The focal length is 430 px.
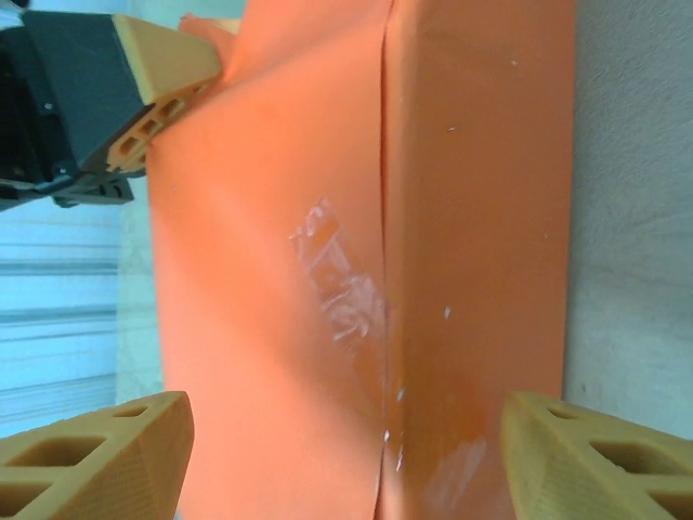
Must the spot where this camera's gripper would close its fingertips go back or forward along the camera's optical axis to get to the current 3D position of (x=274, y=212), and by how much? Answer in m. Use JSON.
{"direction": "forward", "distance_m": 0.029}

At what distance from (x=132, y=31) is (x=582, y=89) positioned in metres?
0.157

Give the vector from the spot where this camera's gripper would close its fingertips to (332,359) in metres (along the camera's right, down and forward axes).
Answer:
(-0.003, -0.008, 0.013)

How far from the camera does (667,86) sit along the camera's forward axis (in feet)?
0.360

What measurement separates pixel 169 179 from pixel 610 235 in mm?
157

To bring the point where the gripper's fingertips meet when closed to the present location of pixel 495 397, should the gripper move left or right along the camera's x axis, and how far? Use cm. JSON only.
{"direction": "right", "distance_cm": 3.7}

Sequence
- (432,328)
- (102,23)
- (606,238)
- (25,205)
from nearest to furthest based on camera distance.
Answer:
1. (432,328)
2. (606,238)
3. (102,23)
4. (25,205)

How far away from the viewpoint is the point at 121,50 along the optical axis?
15.8 centimetres

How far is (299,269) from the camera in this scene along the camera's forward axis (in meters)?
0.116

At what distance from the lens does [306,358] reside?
0.115 meters

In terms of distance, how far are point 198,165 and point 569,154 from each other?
0.395 feet

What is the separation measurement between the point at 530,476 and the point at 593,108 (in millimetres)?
102

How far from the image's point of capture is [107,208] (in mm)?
658

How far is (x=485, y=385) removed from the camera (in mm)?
105

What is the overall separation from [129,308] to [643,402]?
59.5 cm

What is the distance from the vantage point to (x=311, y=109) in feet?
0.356

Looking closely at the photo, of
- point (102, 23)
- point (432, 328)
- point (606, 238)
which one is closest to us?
point (432, 328)

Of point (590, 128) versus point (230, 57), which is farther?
point (230, 57)

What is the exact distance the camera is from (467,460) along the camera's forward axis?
0.103 m

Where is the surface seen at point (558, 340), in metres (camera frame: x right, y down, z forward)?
(0.060, 0.023, 0.120)

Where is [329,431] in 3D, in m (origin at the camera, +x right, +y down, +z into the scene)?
(-0.004, 0.045, 0.110)

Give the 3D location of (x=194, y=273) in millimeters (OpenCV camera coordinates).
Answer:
(-56, 6, 160)

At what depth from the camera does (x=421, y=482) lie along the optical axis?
0.317ft

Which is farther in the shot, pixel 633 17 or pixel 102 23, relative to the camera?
pixel 102 23

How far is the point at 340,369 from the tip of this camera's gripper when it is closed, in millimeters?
13

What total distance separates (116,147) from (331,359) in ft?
0.417
